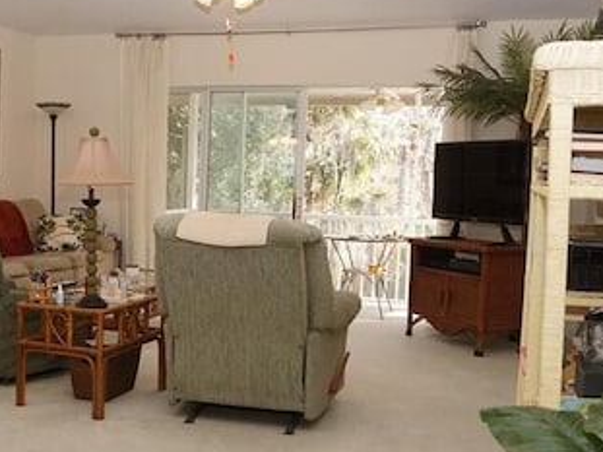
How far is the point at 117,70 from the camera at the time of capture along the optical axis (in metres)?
7.79

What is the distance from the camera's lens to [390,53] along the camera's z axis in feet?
23.8

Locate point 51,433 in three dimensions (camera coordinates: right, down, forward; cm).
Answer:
(-108, 90, 352)

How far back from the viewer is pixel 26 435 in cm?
347

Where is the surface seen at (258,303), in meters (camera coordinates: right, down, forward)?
(-0.18, 0.33, 3.58)

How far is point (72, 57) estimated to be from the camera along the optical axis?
7.85 metres

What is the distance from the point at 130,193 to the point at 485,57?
10.7ft

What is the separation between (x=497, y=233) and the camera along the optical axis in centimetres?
699

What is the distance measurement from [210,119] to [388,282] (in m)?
2.36

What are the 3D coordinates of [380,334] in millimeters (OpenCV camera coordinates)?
(587, 821, 6478)

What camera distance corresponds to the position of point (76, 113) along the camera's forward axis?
7860 mm

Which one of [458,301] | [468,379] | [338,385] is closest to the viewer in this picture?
[338,385]

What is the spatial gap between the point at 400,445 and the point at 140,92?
4883 mm

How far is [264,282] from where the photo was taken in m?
3.54

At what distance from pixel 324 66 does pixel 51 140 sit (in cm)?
267

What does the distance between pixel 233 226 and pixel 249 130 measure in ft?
14.2

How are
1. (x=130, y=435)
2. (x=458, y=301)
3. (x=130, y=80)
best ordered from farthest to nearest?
(x=130, y=80), (x=458, y=301), (x=130, y=435)

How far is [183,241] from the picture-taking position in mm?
3561

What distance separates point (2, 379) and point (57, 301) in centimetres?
62

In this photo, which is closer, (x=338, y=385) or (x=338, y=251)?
(x=338, y=385)

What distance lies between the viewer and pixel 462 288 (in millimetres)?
6098

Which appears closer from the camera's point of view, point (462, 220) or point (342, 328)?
point (342, 328)
